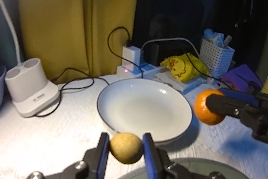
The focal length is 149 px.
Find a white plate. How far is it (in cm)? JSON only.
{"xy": [145, 104], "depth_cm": 30.5}
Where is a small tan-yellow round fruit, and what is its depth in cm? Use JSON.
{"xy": [126, 148], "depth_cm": 10.5}
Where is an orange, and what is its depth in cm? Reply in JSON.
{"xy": [201, 110], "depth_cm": 15.2}
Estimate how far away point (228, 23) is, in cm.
71.5
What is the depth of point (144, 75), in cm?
37.4
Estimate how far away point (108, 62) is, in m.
0.382
